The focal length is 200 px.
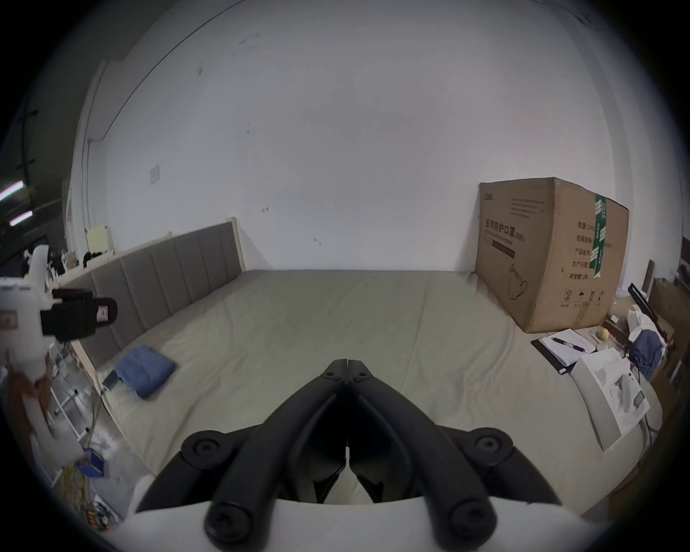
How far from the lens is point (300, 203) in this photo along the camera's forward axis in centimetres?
112.2

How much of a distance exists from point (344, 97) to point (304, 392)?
128.0cm

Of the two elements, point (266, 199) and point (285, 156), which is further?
point (266, 199)

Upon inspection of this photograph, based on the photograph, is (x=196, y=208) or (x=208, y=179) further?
(x=196, y=208)

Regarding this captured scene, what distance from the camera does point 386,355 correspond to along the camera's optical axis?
19.96 inches

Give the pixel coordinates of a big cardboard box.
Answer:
(552, 254)

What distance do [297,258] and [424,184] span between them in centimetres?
85.6

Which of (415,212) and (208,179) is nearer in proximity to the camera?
(415,212)

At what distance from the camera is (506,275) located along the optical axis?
0.658 metres

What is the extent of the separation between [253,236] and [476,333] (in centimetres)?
133.0

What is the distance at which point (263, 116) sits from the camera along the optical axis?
95.3 cm

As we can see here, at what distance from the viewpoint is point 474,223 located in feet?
3.096

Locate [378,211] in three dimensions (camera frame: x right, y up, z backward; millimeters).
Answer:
(179, 348, -1046)

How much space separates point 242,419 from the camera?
1.069ft

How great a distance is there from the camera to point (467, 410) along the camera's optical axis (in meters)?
0.308

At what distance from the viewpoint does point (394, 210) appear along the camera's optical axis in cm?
102.7

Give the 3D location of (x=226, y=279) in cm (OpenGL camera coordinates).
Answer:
(-74.9, -2.2, -115.7)

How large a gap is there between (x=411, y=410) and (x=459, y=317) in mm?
683

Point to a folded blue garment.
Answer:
(146,369)
